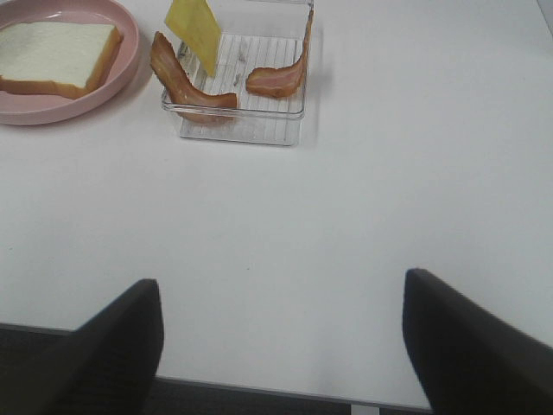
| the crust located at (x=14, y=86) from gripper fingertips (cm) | 44.8 |
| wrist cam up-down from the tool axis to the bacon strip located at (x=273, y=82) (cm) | 1.7 up |
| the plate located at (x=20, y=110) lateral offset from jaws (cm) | 25.3 to the left |
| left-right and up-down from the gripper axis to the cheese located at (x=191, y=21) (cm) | 8.0 to the left, 7.7 up |
